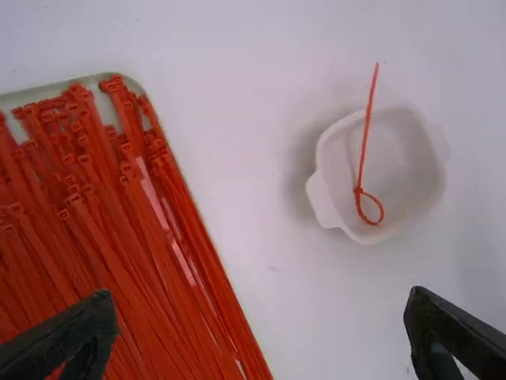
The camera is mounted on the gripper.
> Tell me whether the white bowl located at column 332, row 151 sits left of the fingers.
No
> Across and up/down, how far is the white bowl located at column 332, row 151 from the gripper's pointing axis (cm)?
8.9 to the right; 5.0 down
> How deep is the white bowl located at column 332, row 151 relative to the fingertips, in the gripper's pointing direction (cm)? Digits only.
29.6
